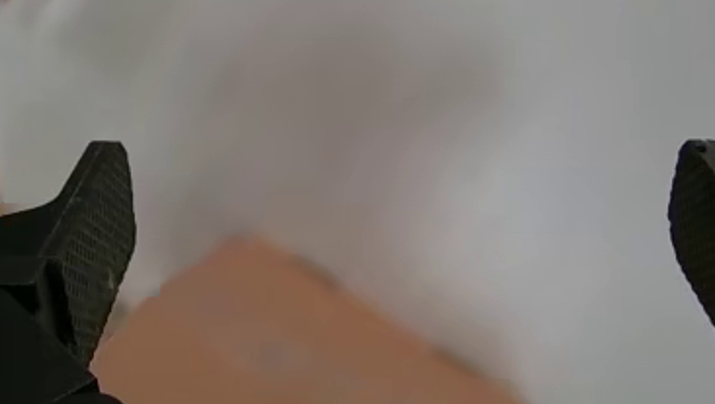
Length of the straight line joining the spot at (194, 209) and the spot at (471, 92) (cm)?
about 14.9 cm
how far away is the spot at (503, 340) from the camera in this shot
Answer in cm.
about 44.3 cm
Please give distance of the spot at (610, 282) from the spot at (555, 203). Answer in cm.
about 5.0 cm
